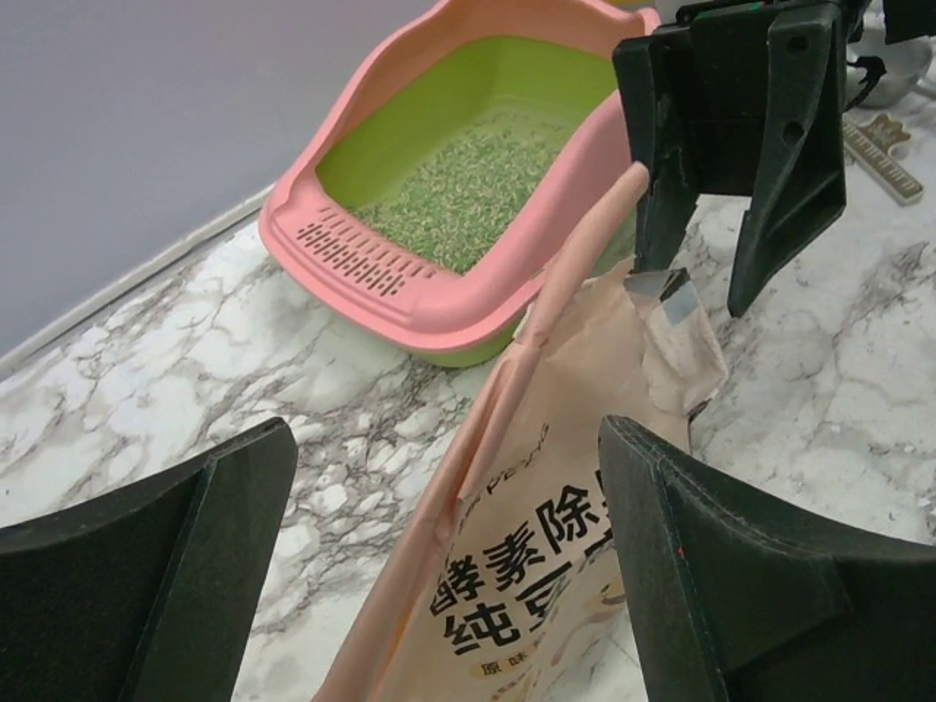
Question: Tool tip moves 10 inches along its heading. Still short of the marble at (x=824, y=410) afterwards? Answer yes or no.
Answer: No

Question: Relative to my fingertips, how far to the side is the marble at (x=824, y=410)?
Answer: 10.5 inches to the right

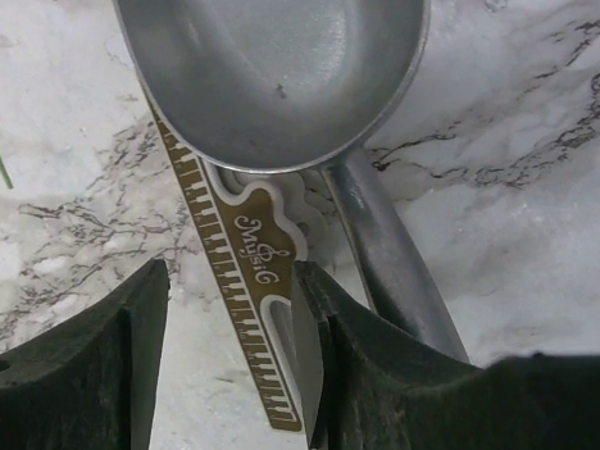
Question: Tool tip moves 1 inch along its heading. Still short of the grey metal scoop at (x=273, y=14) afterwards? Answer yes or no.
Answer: Yes

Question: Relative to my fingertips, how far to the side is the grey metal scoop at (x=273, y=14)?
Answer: 0.6 inches to the right

